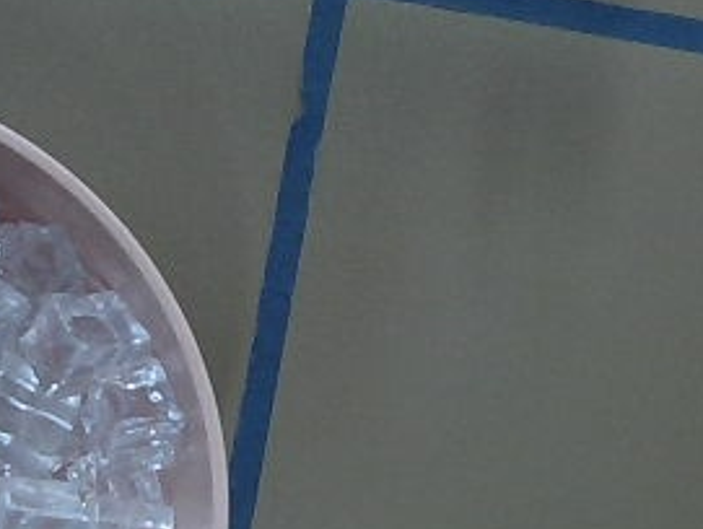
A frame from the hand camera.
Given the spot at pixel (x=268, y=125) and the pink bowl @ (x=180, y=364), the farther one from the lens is the spot at pixel (x=268, y=125).
